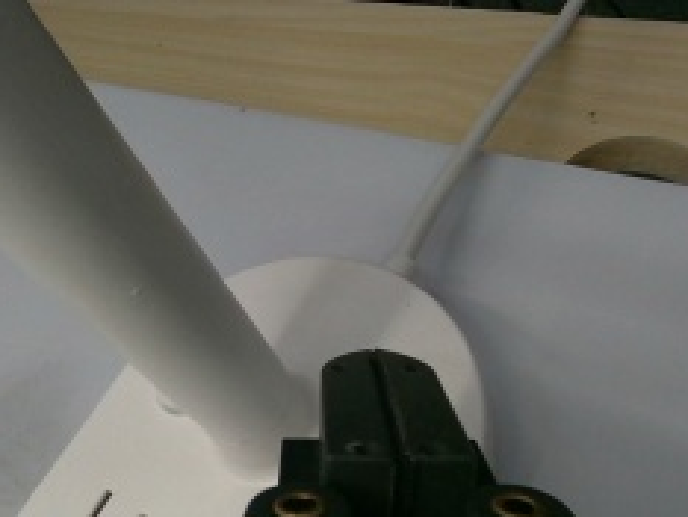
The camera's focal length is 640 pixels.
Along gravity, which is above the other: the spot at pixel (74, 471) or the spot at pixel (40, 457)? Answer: the spot at pixel (74, 471)
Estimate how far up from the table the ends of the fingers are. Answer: 0.062 meters
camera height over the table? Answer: 0.161 meters
